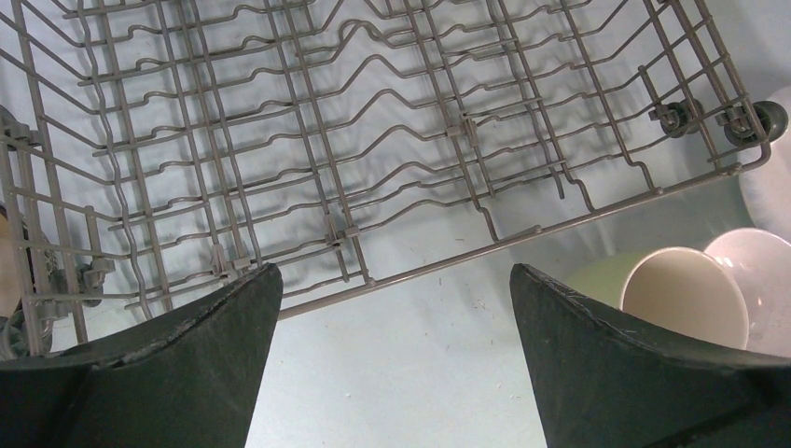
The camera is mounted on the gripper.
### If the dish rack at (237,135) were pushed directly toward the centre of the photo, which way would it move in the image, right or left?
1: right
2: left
1

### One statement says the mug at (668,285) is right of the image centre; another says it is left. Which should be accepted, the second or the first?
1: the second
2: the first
2

